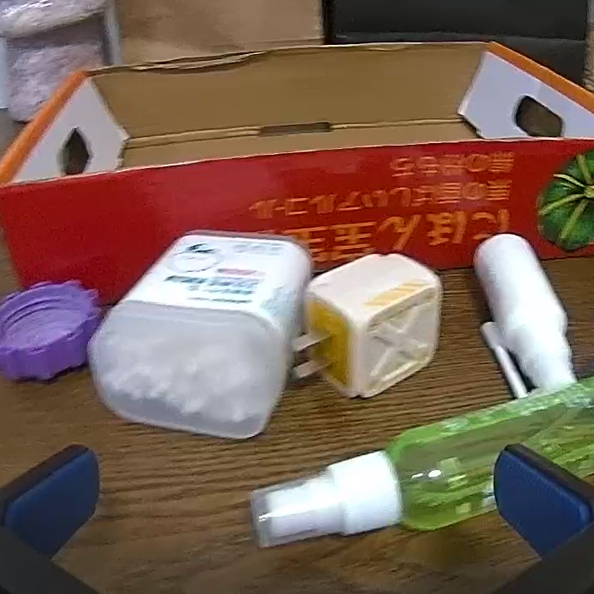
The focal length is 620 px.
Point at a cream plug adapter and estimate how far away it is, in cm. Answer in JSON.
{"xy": [378, 321], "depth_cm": 21.9}
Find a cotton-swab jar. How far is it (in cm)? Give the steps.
Position in the image: (211, 329)
Edge pixels: (109, 311), (293, 346)
Size in pixels = sqrt((293 - 109)^2 + (346 - 311)^2) = 187 px
Real size ≈ 6.7 cm
Distance from the camera = focal length * real size / size in pixels = 620 * 6.7 / 187 = 22.2 cm
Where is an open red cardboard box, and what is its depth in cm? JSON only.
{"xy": [319, 209], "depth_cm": 27.9}
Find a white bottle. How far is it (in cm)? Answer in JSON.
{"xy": [523, 309], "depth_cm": 24.1}
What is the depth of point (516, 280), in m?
0.254
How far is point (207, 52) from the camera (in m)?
0.581
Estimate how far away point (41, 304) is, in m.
0.265
